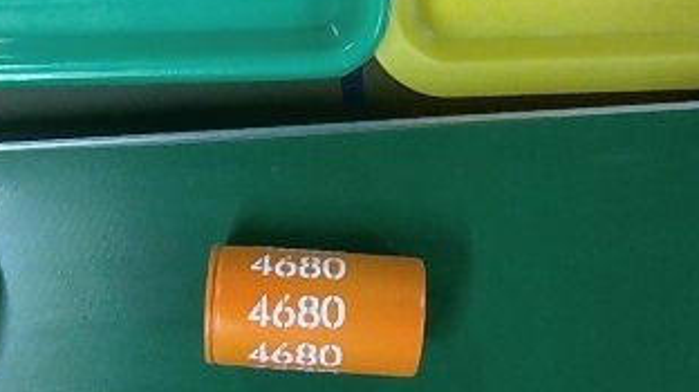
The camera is 47 centimetres above the tabletop.
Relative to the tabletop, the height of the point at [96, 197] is 7 centimetres.
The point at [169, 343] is 7 centimetres above the tabletop.
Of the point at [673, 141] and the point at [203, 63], the point at [673, 141] is higher.
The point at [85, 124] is 0 centimetres above the tabletop.
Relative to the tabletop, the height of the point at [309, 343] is 10 centimetres.
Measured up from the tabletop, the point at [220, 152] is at 7 centimetres.
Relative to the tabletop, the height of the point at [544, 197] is 7 centimetres.
